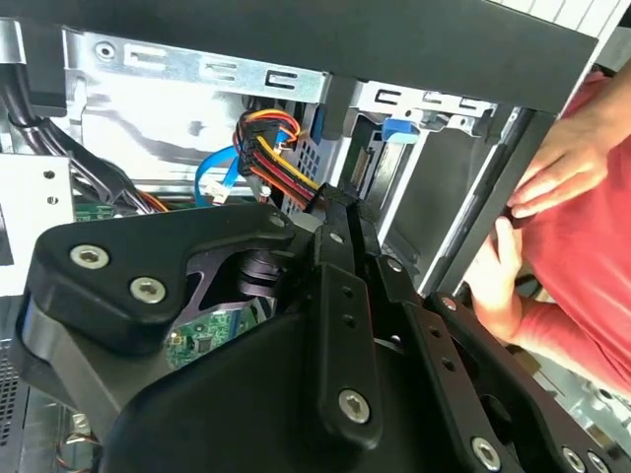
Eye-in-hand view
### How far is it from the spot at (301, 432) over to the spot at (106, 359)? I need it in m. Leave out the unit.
0.036

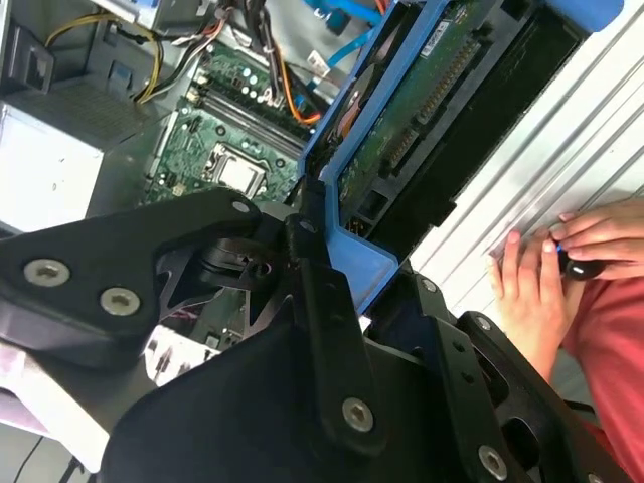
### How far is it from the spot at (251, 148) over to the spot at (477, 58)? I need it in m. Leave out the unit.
0.372

